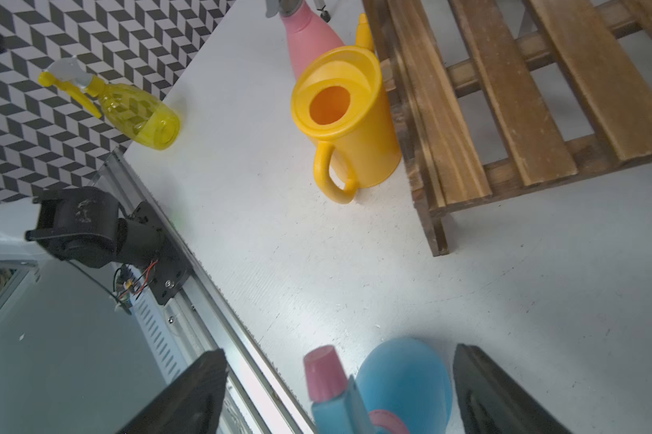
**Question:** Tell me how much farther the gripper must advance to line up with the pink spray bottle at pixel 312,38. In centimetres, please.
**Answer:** I'd say 26.5 centimetres.

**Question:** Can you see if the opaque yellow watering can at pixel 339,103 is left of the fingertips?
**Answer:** No

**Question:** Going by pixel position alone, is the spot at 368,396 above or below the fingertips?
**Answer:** In the 2D image, the spot at 368,396 is below the fingertips.

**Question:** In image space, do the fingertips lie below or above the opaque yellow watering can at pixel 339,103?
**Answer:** The fingertips appear below the opaque yellow watering can at pixel 339,103 in the 2D image.

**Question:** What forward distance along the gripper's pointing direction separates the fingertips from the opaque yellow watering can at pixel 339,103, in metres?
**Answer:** 0.214 metres more.

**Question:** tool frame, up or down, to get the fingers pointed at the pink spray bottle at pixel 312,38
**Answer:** Move up.

